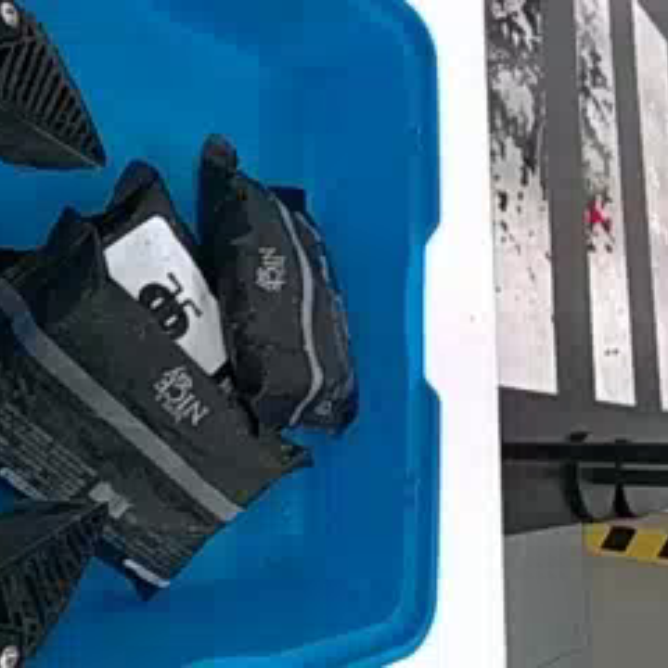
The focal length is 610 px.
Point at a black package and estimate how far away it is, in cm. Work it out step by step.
Pixel: (268, 263)
Edge pixels: (248, 179), (308, 423)
Apparent size = sqrt((308 - 248)^2 + (423 - 179)^2) = 251 px
True size ≈ 11.3 cm
Depth = focal length * true size / apparent size = 610 * 11.3 / 251 = 27.5 cm
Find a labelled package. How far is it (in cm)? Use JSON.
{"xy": [57, 382], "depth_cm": 20.2}
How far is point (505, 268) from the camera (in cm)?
201.6
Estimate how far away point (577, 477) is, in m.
2.174
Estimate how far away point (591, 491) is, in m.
2.217
